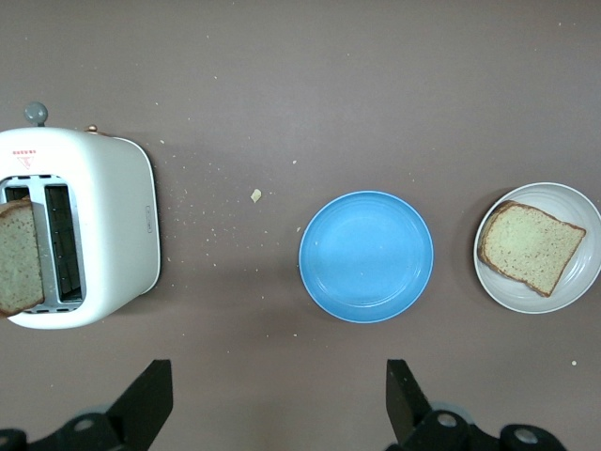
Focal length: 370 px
> To touch the toaster seen at [86, 180] and then the slice seen at [527, 244], should the gripper travel to the left or right?
right
> To centre the toaster seen at [86, 180] in the frame, would a left or right pan of the camera help?
left
